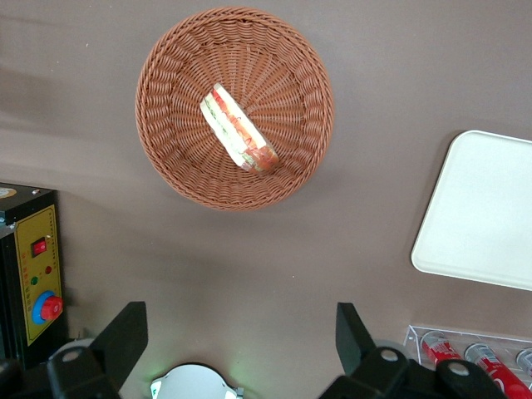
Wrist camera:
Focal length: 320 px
distance, fingertips to the basket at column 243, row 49:
43.4 cm.
